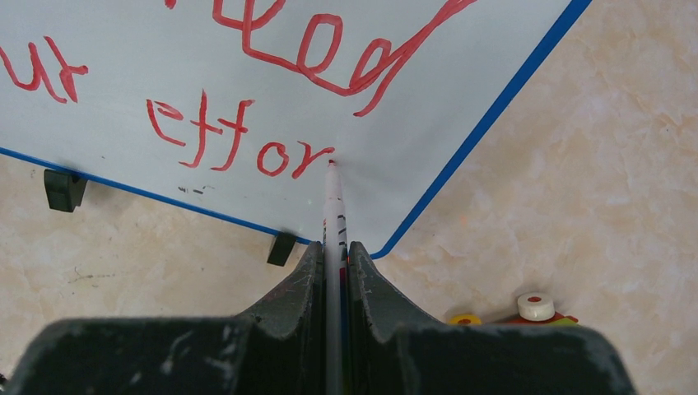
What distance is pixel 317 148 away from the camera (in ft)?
0.596

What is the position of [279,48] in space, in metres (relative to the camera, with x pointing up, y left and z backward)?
(0.061, 0.028, -0.142)

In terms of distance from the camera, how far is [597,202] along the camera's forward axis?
0.310 meters

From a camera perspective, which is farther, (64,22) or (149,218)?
(149,218)

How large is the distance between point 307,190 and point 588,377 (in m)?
0.184

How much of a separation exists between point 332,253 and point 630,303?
13.67 inches

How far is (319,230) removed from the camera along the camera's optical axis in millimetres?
238

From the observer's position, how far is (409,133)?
165 millimetres

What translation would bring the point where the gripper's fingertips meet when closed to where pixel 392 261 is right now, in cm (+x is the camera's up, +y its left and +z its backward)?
(-2.9, -3.9, -14.0)

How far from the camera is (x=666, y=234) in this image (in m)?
0.325

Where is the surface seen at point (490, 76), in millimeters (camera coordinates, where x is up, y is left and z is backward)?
(48, -55, -138)

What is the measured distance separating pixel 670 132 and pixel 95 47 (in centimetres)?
43.1

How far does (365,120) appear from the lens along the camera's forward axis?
0.163 m

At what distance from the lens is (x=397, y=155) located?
17.7 cm

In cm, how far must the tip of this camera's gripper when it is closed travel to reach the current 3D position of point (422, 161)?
6.3

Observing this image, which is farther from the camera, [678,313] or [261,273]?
[678,313]

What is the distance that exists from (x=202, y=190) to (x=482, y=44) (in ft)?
0.582

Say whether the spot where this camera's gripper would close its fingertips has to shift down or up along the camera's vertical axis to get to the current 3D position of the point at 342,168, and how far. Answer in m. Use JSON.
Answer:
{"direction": "up", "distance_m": 0.037}

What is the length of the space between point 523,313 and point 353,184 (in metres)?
0.202

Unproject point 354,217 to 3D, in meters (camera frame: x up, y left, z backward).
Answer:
(-0.011, -0.003, -0.221)

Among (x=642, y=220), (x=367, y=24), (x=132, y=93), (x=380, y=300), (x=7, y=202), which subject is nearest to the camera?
(x=380, y=300)

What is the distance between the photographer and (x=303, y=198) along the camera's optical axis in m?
0.214

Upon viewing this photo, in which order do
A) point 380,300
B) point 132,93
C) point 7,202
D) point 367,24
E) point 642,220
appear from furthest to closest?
point 642,220, point 7,202, point 132,93, point 367,24, point 380,300

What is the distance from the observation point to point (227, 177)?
8.26 inches

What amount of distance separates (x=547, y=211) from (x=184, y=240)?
0.297 metres

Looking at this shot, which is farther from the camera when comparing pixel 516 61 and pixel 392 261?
pixel 392 261

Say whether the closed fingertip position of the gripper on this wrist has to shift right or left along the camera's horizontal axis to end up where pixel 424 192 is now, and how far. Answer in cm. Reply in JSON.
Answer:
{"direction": "right", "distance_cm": 4.5}
